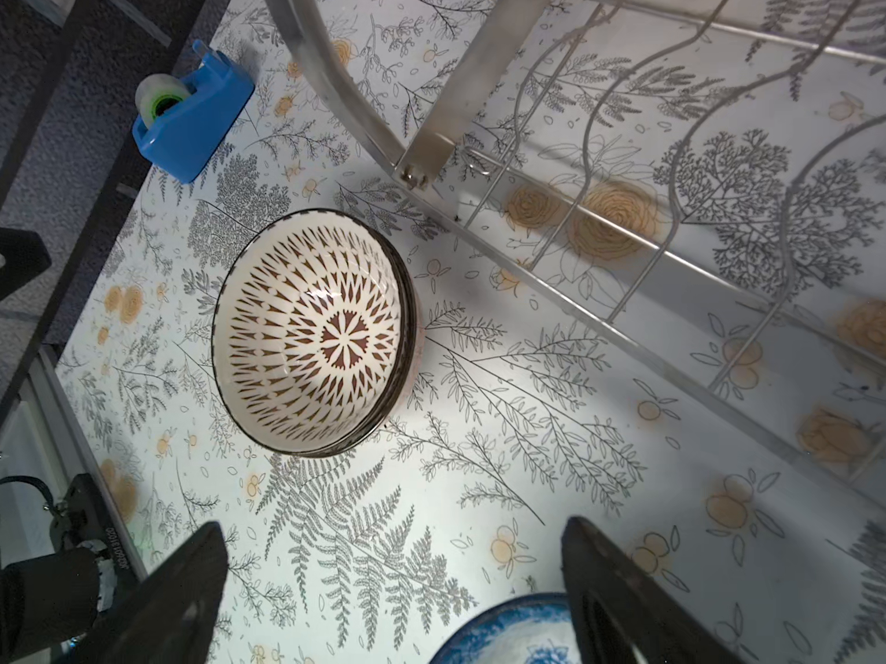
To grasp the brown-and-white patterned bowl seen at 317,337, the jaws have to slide left.
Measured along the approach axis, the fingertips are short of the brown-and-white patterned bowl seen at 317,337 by 0.150 metres.
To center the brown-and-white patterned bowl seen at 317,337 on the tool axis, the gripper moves 0.047 metres left and 0.030 metres down.
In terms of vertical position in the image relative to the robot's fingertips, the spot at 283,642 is further down.
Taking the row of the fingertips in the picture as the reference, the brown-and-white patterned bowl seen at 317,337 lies above it.
